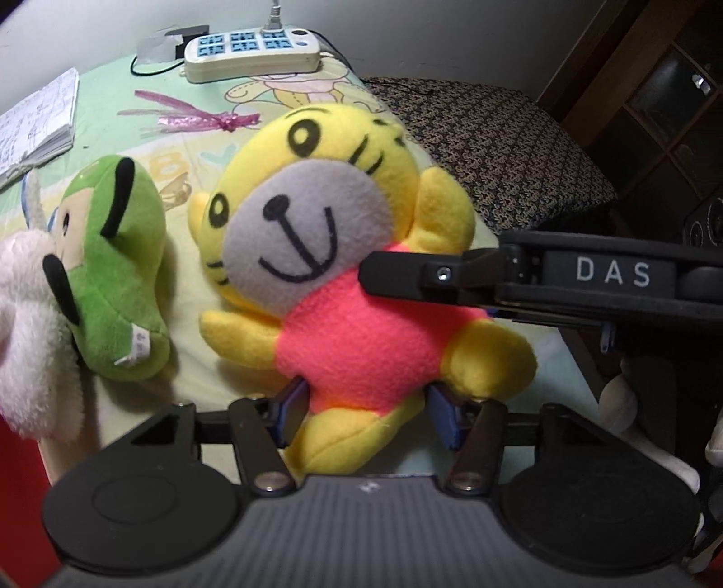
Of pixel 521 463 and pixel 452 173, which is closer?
pixel 521 463

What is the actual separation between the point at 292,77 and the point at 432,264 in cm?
34.8

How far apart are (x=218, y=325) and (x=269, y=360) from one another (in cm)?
2.8

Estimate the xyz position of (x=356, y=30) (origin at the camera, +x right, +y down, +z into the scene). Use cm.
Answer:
(-3.1, -50.4, 47.6)

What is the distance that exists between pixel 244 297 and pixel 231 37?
379 mm

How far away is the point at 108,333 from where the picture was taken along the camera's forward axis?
121 millimetres

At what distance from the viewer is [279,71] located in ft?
1.042

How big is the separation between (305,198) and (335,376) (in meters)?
0.072

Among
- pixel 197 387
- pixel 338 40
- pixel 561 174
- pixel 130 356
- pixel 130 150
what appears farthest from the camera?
pixel 561 174

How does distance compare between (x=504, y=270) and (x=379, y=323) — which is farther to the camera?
(x=379, y=323)

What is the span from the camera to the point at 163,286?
7.35 inches

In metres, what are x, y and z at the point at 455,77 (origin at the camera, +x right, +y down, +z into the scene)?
(0.208, -0.570, 0.700)

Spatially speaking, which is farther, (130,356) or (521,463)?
(521,463)

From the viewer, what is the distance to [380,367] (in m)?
0.130

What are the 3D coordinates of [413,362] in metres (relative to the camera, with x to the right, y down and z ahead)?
(0.016, 0.023, 0.129)

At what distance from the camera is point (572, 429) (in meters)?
0.079

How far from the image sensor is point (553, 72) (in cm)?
81.4

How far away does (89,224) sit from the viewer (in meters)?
0.119

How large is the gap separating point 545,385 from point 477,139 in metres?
0.534

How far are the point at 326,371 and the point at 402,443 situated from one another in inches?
3.30

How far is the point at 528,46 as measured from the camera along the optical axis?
2.201 feet

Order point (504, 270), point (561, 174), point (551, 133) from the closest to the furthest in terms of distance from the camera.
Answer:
point (504, 270), point (561, 174), point (551, 133)

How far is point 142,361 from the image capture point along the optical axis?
0.134 m
